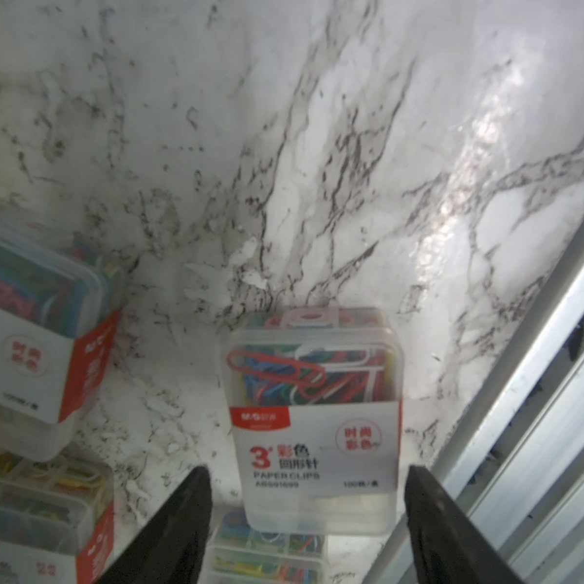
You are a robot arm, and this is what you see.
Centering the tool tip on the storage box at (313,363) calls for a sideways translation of 0.3 centimeters to the right.
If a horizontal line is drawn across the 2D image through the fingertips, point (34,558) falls below it.
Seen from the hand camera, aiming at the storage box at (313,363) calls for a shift up.
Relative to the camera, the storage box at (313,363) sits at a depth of 8.7 centimeters.
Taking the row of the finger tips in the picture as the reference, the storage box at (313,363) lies above it.
